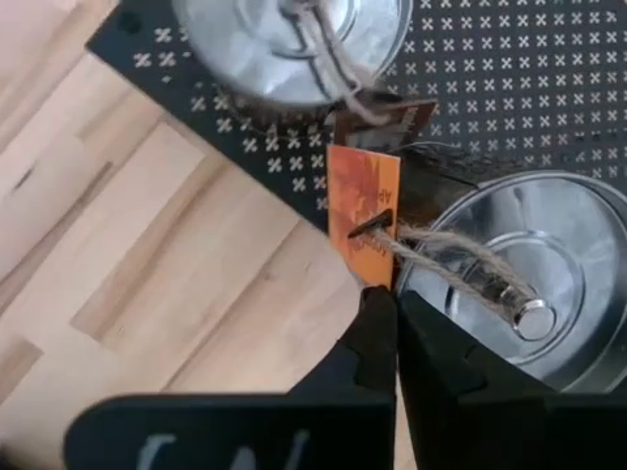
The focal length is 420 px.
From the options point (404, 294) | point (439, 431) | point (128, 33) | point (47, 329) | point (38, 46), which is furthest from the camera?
point (47, 329)

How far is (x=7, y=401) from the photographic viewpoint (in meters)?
0.37

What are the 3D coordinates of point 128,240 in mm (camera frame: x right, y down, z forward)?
(-149, 5, 360)

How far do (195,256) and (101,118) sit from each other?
0.423ft

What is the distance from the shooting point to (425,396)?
74mm

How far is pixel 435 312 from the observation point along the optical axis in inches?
3.47

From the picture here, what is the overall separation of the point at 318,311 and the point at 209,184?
0.470 ft

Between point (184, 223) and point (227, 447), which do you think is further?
point (184, 223)

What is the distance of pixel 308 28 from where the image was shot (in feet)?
0.46

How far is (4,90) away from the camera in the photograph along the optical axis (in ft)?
1.11

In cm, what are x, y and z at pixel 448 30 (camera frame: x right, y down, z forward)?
(7.5, -11.3, 22.7)

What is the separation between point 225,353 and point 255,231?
110 mm

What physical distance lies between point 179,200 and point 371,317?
302mm

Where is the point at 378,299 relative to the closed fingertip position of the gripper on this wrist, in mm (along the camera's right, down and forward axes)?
(-7, -5, -10)

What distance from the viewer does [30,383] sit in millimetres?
368

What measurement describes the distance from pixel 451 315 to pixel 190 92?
171mm

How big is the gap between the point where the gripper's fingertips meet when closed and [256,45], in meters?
0.10

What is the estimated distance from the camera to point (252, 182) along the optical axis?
36.3 cm

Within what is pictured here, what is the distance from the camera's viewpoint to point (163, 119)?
13.83 inches

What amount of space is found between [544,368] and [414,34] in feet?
0.60

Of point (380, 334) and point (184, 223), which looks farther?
point (184, 223)

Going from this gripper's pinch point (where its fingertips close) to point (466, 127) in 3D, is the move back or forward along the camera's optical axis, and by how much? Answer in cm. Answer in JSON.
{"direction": "forward", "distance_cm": 12.7}

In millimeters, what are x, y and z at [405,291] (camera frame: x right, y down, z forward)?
(23, 14, 104)

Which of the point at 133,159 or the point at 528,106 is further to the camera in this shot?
the point at 133,159

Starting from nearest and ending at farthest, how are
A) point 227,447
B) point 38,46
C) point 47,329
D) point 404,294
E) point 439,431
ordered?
point 227,447 < point 439,431 < point 404,294 < point 38,46 < point 47,329

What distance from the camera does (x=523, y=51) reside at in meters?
0.23

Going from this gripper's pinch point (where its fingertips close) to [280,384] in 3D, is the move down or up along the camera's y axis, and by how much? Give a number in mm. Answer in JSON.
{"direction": "down", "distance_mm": 115}
